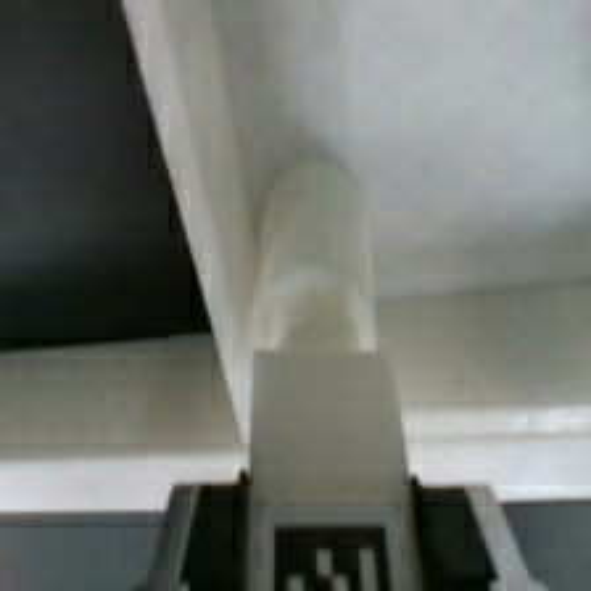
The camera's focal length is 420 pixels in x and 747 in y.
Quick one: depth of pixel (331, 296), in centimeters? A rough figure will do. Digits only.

9

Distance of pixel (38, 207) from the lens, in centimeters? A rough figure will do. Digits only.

14

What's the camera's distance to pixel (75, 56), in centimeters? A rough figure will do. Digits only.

11

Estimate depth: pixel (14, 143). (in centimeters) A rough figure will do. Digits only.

13

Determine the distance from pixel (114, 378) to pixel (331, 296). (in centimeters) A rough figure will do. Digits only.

10

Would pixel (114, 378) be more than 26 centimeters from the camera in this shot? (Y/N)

N.

